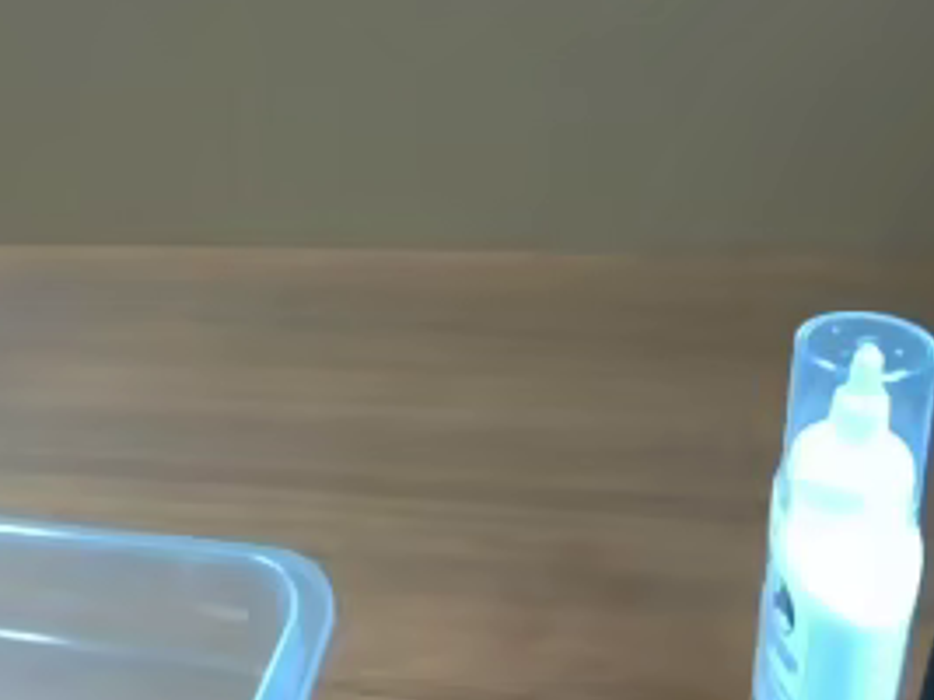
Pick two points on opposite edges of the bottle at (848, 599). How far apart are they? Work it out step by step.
True span ≈ 3.1 cm
Endpoints: (762, 590), (912, 606)
Span in pixels = √((912 - 762)² + (606 - 590)²) = 151 px
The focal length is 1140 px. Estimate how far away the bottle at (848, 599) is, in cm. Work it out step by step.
Distance = focal length × true span / span in pixels = 1140 × 3.1 / 151 = 23.4 cm
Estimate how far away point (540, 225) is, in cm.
62.6
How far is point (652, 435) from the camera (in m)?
0.460
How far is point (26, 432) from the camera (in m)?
0.500
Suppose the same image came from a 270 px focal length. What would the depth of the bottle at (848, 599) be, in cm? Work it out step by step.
Distance = focal length × true span / span in pixels = 270 × 3.1 / 151 = 5.5 cm
